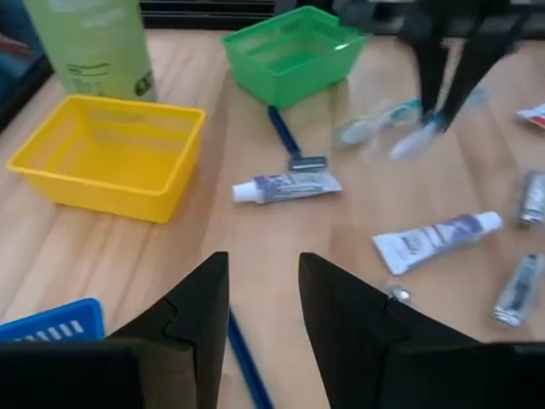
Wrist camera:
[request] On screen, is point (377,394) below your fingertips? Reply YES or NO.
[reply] YES
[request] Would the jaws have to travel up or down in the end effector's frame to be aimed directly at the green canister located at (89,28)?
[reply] up
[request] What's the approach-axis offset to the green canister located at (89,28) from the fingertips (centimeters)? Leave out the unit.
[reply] 29.3
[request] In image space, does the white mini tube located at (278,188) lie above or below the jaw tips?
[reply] above
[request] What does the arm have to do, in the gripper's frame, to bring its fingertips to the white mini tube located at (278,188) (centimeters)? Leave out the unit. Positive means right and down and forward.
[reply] [3.1, 4.1, 22.2]
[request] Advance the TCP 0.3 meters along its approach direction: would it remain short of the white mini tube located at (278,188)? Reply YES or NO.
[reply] NO
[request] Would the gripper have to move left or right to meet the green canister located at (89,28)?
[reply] left
